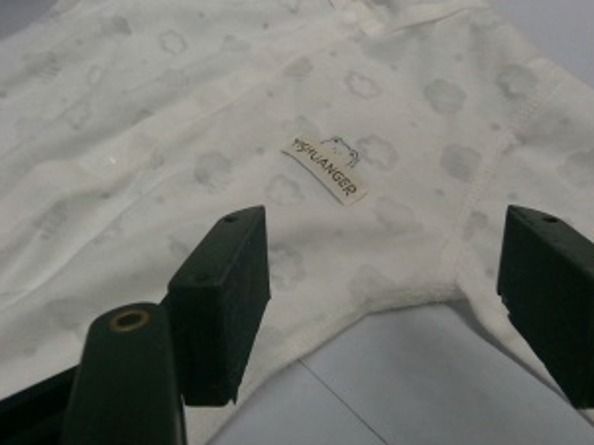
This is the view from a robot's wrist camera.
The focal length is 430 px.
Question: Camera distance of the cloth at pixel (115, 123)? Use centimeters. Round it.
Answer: The camera is separated from the cloth at pixel (115, 123) by 18 centimetres.

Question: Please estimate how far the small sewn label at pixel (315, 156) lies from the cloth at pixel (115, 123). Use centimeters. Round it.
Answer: Measured point to point, the small sewn label at pixel (315, 156) and the cloth at pixel (115, 123) are 9 centimetres apart.

